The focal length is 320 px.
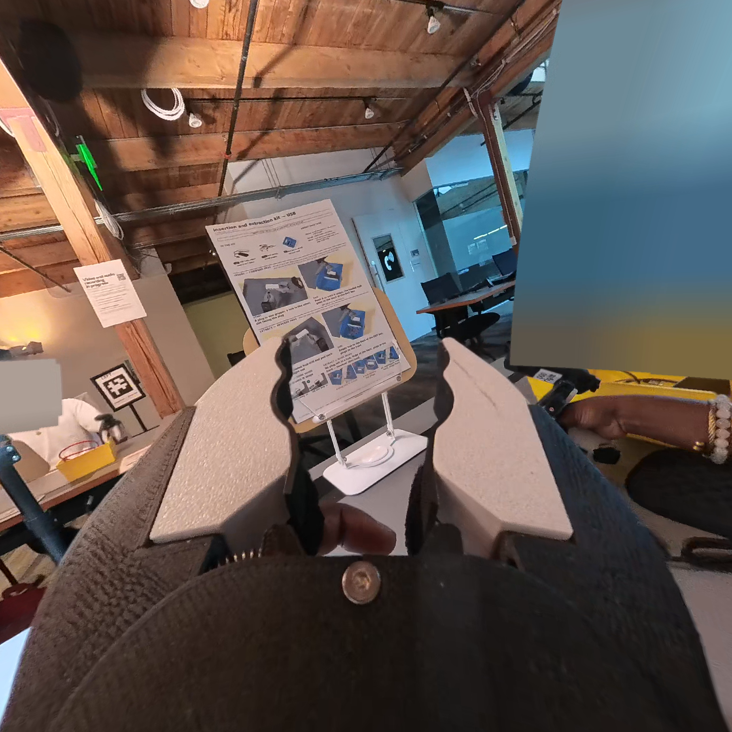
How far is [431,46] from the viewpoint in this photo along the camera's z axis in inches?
142.86

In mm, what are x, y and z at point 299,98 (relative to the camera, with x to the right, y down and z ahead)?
(-770, -3112, 3681)

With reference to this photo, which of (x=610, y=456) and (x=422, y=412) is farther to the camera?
(x=422, y=412)

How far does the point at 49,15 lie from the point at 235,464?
368.0cm

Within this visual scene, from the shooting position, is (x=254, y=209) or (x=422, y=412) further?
(x=254, y=209)

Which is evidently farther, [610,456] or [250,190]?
[250,190]

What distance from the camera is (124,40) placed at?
7.625 ft

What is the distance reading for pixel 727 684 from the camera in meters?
0.231

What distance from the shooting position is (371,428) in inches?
108.22

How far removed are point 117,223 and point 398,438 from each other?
4.364 metres

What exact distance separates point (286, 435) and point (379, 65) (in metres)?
4.638

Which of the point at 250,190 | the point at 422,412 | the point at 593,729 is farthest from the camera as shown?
the point at 250,190

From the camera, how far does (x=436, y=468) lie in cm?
7.2

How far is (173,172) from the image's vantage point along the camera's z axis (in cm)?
422.2

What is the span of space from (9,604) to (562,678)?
8.236 feet

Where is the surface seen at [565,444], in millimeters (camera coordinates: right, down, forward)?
(49, 19, 78)

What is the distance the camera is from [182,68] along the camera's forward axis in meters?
2.517

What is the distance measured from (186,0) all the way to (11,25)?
1.108 meters

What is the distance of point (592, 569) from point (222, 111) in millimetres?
4708

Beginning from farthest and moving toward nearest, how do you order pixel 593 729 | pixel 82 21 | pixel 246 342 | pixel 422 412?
pixel 82 21 → pixel 422 412 → pixel 246 342 → pixel 593 729

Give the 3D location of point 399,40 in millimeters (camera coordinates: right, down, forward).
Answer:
(355, -3455, 3356)

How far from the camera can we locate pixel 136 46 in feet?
7.747

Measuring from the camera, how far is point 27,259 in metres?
4.709
